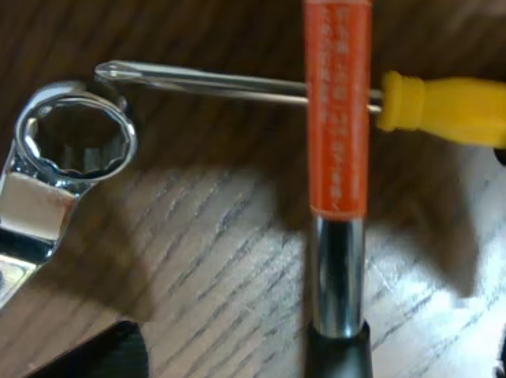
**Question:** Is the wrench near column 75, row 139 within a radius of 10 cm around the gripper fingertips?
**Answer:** Yes

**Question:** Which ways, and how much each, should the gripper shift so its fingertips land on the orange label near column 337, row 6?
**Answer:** Right 0.3 cm, up 6.9 cm, forward 0.2 cm

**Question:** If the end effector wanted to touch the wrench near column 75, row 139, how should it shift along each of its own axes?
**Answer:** Left 4.4 cm, up 4.7 cm, forward 0.6 cm

